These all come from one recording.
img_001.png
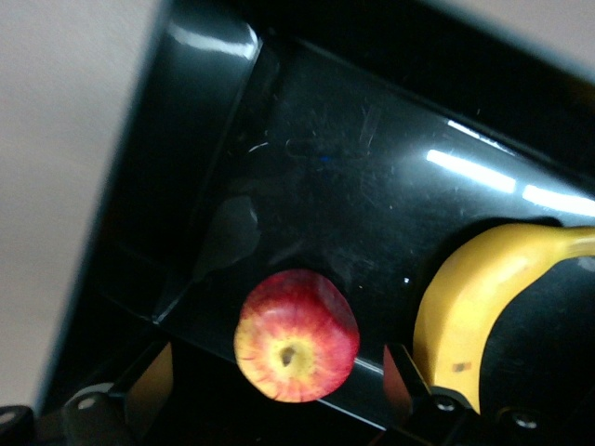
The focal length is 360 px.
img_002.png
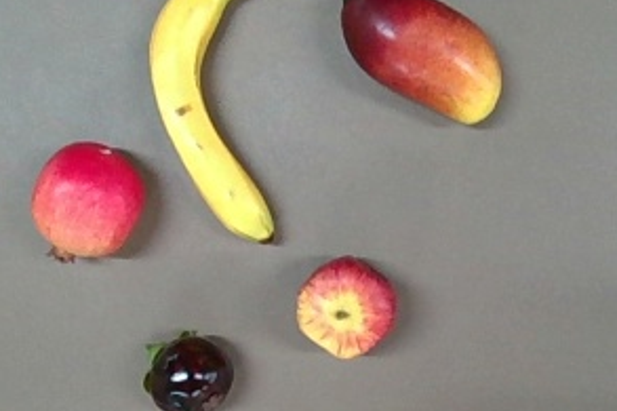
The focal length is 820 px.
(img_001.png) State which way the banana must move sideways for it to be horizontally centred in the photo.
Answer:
left
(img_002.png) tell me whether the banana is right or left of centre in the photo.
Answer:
left
